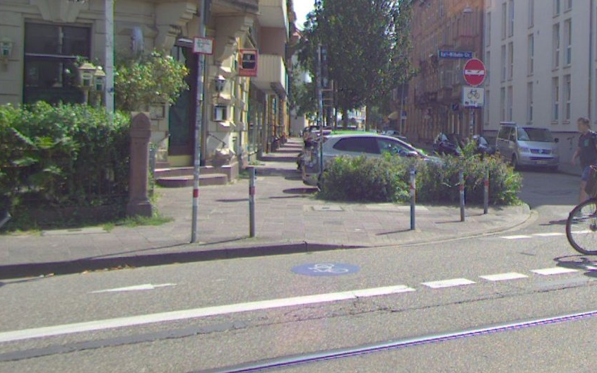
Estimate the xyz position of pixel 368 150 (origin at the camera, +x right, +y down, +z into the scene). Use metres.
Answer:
(1.66, -0.82, 16.23)

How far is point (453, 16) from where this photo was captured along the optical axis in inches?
2256

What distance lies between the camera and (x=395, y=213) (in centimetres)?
1205

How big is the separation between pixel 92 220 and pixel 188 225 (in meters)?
1.37

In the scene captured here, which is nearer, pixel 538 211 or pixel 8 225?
pixel 8 225

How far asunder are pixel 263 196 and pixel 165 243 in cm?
554

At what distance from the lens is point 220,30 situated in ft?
58.7

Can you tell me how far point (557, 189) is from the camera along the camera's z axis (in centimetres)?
1750

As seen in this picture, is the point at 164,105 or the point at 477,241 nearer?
the point at 477,241

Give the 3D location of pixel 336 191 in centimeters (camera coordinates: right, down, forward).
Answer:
(82, 9, 1456)

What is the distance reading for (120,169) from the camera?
10.7 m

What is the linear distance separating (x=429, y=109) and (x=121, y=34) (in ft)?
184

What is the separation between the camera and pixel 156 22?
16.3 metres

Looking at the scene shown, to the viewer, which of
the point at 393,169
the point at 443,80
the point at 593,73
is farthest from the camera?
the point at 443,80

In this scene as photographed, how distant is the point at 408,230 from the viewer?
10351 mm

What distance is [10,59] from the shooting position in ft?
50.6

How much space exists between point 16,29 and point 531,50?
29250mm

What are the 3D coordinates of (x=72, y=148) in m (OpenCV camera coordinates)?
(-3.04, -0.53, 10.22)

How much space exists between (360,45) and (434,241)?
1789 centimetres

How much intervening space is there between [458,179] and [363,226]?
2.12 metres

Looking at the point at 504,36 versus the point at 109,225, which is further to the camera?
the point at 504,36

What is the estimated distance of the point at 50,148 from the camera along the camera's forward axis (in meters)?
10.3

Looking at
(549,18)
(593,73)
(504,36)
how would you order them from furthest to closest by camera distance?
1. (504,36)
2. (549,18)
3. (593,73)
